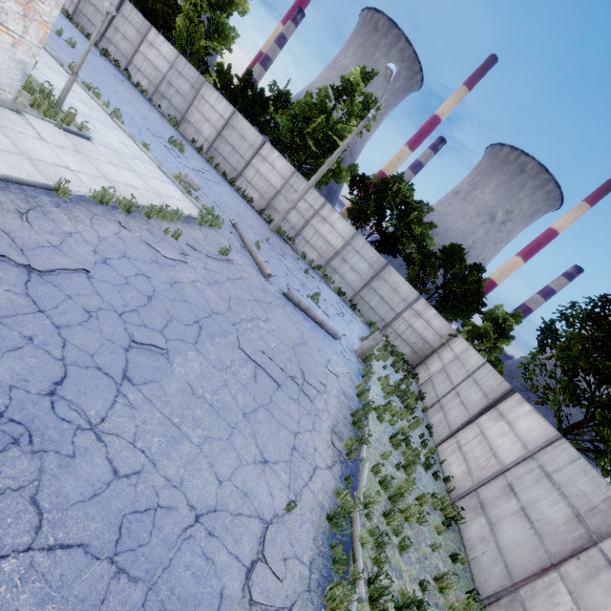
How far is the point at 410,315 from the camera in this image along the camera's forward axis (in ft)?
65.8

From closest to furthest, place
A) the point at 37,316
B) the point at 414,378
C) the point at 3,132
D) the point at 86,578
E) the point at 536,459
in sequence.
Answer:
1. the point at 86,578
2. the point at 37,316
3. the point at 3,132
4. the point at 536,459
5. the point at 414,378

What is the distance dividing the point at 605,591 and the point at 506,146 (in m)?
95.3

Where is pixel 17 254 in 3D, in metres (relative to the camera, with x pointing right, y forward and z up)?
(-4.33, 4.59, 0.77)

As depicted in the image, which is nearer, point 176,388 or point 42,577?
point 42,577

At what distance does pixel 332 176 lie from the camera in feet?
75.9

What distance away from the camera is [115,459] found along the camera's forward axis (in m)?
3.57

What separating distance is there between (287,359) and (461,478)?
7053 mm

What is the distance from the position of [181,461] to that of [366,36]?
4020 inches

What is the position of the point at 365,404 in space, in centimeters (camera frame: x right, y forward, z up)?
(191, 978, -316)

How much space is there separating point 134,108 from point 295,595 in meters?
21.4

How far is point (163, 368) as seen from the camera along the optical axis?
5.08 m

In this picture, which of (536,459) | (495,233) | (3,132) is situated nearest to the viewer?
(3,132)

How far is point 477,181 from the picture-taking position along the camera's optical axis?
260 feet

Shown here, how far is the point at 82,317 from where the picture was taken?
183 inches

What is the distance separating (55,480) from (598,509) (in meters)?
9.63

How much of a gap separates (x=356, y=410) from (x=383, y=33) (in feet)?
321

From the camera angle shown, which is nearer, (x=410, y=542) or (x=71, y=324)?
(x=71, y=324)

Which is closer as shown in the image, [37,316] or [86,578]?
[86,578]

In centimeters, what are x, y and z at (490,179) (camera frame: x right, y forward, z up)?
(4683, 7744, 3206)

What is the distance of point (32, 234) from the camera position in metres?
5.09

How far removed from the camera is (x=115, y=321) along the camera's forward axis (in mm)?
5047

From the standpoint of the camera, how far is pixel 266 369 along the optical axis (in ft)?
23.8
